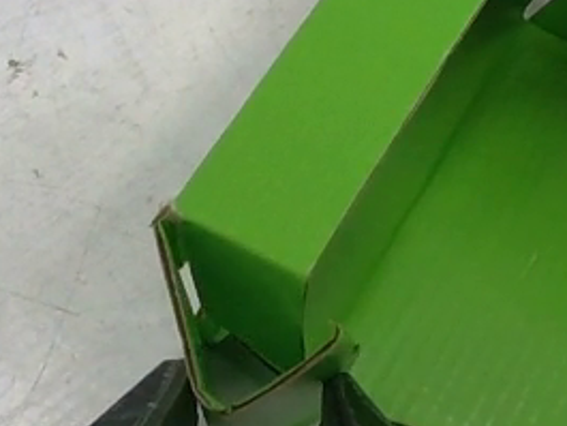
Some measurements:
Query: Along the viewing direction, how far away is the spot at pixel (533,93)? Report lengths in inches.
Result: Roughly 9in.
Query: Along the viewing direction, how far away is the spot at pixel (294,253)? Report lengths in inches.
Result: Roughly 4in.
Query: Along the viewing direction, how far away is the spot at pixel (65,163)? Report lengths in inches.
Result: Roughly 8in.
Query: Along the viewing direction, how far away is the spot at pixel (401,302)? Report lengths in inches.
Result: Roughly 8in.
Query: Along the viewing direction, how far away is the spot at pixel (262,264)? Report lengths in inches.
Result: Roughly 4in.
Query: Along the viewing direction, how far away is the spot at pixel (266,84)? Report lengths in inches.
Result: Roughly 5in.
